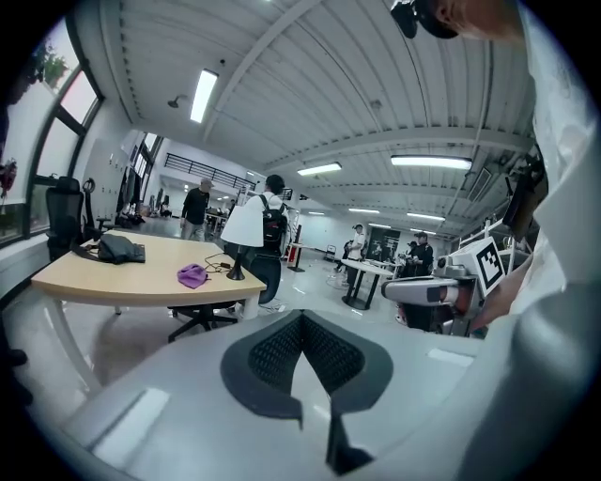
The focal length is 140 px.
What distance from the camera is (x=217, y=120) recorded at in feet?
6.84

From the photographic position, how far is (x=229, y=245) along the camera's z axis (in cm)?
115.7

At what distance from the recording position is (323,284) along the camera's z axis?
10.637ft

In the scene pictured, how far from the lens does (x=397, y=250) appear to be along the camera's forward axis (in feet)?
15.53

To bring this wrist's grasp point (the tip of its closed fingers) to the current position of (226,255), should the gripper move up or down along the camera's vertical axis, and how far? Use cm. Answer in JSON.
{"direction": "down", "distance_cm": 7.1}

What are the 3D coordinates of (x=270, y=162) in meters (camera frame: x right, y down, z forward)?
(-0.867, -2.265, 3.858)

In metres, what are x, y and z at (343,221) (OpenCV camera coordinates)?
(1.641, -0.690, 5.249)

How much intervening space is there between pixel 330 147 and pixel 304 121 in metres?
0.71

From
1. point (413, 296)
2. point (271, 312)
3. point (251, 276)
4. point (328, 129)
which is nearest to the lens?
point (413, 296)

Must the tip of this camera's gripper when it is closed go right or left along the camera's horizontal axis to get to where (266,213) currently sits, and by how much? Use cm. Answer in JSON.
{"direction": "left", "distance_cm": 31.0}

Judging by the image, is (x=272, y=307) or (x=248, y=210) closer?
(x=248, y=210)

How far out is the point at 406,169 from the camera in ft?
7.97

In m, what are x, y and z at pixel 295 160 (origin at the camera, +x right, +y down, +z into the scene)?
(-0.116, -1.893, 3.125)

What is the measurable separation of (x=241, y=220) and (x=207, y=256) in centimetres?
50.6

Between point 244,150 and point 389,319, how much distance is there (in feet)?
16.37

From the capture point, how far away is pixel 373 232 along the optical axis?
5.27 metres

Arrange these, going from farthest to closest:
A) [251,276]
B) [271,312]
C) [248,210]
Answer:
[271,312], [251,276], [248,210]

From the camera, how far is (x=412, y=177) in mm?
2593

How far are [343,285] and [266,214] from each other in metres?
3.02

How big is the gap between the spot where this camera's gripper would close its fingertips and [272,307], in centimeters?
193.0

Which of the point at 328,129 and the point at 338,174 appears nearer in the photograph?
the point at 328,129

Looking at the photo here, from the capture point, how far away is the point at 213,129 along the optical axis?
2.35 meters

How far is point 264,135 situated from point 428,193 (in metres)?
4.05

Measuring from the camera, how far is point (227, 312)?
4.628 feet

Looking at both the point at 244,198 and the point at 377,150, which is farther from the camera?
the point at 244,198

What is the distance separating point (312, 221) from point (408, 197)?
3584 mm

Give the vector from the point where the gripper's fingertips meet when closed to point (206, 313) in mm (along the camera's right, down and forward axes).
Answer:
(-795, 568, 869)
